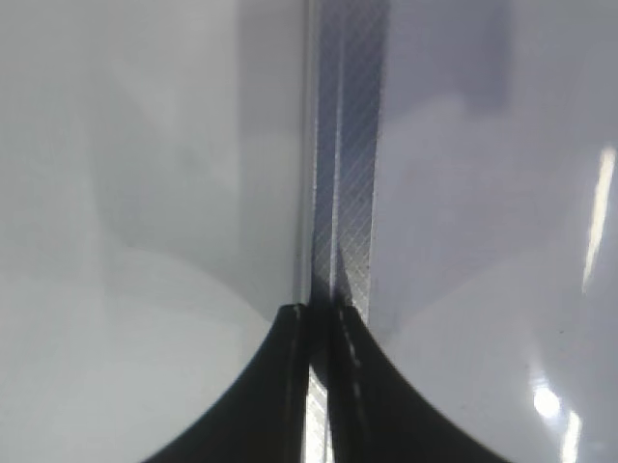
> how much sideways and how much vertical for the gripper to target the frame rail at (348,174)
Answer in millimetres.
right by 6 mm, up by 44 mm
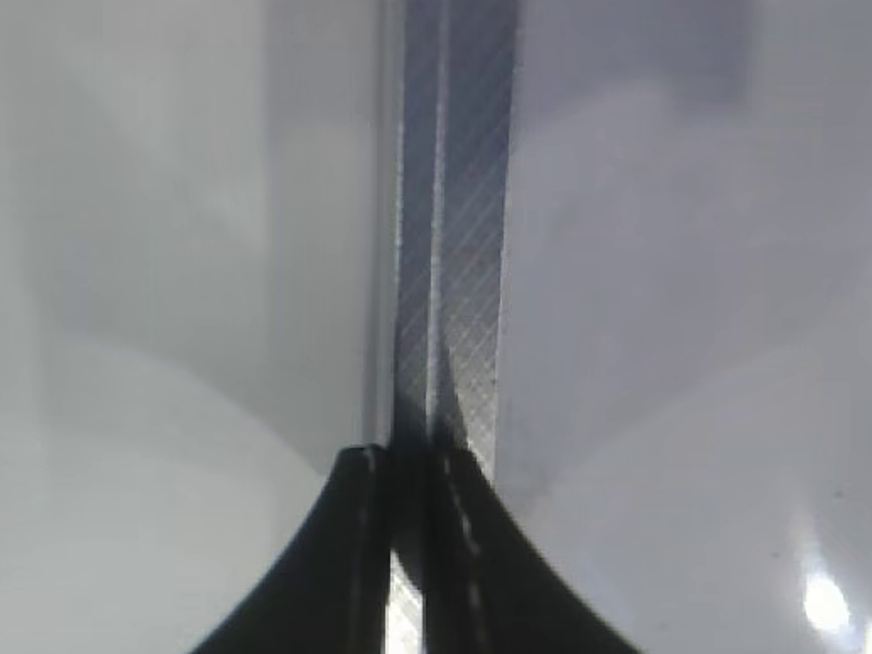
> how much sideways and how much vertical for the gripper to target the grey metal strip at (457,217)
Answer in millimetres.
right by 6 mm, up by 44 mm
